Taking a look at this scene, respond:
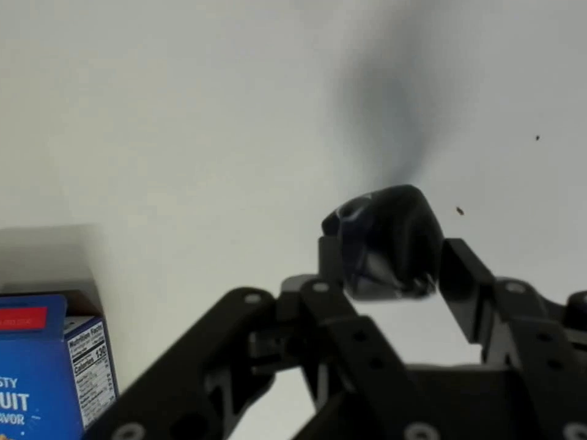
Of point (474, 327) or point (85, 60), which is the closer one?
point (474, 327)

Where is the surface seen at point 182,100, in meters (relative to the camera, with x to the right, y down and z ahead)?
(-0.068, -0.074, 0.279)

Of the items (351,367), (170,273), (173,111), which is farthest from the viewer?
(170,273)

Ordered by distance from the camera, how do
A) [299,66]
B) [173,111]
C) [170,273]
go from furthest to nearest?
[170,273] → [173,111] → [299,66]

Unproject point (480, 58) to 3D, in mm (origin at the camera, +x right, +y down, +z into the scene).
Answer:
(102, -88, 241)

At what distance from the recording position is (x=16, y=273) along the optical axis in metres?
0.327

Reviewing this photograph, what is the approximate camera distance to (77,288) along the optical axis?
0.319m

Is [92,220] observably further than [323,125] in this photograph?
Yes

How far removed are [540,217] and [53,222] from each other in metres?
0.310

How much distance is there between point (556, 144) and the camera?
24.1 cm

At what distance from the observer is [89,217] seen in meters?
0.307

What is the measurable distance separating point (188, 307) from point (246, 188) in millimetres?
92

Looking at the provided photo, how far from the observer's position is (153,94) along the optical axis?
28.2 centimetres

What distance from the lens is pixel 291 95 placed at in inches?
10.43

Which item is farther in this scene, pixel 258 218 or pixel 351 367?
pixel 258 218

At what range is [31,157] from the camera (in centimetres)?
30.8

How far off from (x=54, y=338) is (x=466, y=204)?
0.259m

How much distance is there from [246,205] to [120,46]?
12.5 centimetres

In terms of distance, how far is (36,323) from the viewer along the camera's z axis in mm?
283

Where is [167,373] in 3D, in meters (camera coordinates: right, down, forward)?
(-0.026, 0.031, 0.092)

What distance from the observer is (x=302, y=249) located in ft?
0.919

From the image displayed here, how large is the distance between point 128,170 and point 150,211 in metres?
0.030

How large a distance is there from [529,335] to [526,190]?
0.577 ft
